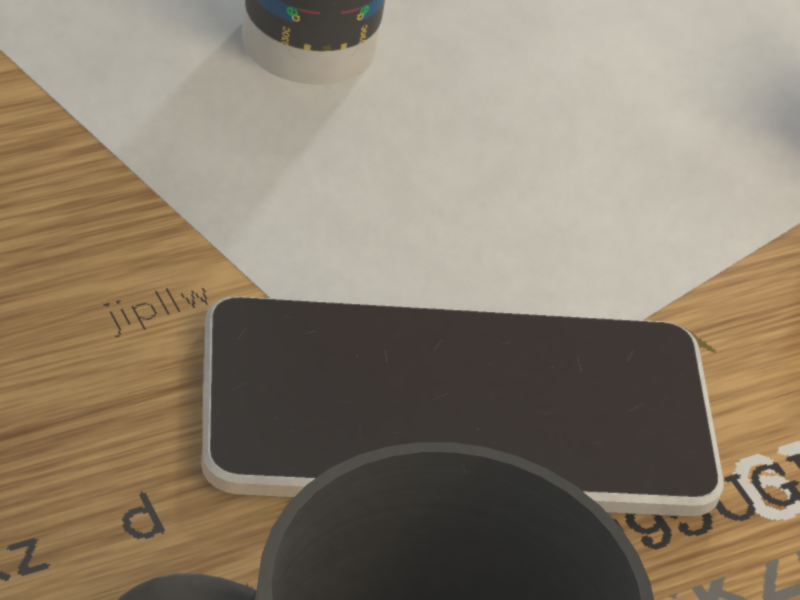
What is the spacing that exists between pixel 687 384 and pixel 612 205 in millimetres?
88

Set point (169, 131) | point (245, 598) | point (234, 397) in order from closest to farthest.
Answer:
point (245, 598), point (234, 397), point (169, 131)

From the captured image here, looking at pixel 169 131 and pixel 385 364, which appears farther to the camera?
pixel 169 131

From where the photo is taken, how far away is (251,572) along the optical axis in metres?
0.639

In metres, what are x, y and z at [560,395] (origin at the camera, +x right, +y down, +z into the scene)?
(0.049, 0.029, 0.691)

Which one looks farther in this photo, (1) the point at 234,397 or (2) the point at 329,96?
(2) the point at 329,96

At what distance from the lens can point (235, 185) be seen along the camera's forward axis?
0.748 meters

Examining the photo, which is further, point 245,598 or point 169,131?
point 169,131

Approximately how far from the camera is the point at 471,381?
69.0cm

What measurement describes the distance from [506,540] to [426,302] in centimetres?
18.3

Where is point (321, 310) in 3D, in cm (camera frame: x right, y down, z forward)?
(-2.4, 0.3, 70.2)

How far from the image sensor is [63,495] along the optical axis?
64.9cm

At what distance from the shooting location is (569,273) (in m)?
0.740

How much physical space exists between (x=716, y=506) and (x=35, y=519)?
0.656 feet

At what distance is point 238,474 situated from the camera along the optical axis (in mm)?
653

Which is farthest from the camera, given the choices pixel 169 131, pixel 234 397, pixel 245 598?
pixel 169 131

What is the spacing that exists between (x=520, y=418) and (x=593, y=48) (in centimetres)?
19.2

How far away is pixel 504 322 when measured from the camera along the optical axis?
2.326ft

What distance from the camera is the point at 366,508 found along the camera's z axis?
1.765 ft

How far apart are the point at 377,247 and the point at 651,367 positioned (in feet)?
0.323

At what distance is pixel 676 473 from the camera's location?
67.5cm

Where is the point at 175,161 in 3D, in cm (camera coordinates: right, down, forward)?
(-7.4, -4.6, 75.2)

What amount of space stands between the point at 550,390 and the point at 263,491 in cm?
9.6
